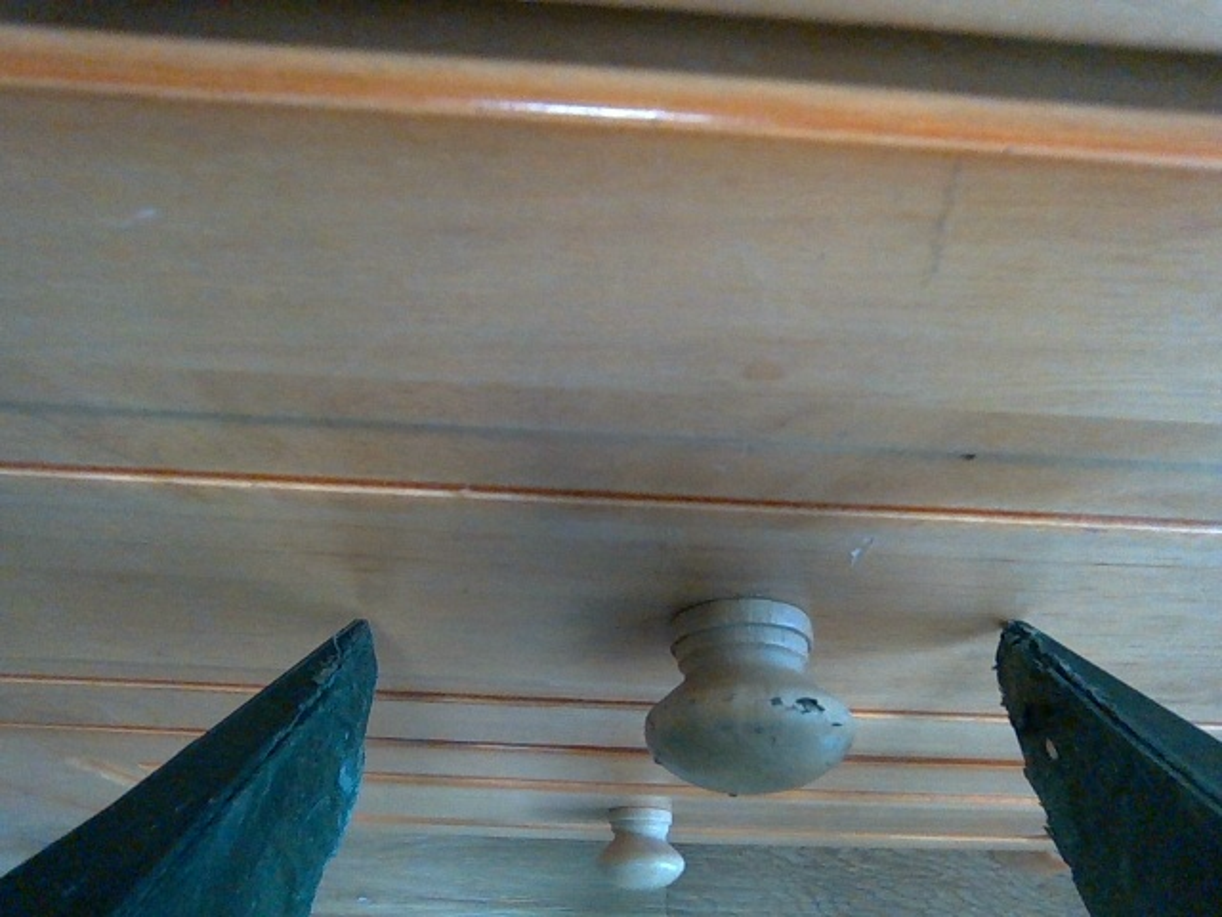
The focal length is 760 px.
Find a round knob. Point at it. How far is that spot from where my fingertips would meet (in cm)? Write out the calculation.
Where the fingertips would meet: pixel (671, 638), depth ≈ 10.0 cm
Round knob: pixel (638, 860), depth ≈ 21.5 cm
Forward = object depth − fingertip depth = 21.5 − 10.0 = 11.5 cm
Right of the fingertips ≈ 0.0 cm
Down from the fingertips ≈ 8.9 cm
Straight-line distance = √(forward² + right² + down²) = √(11.5² + 0.0² + 8.9²) = 14.5 cm
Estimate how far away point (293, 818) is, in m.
0.08
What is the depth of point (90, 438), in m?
0.07
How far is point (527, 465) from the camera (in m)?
0.07
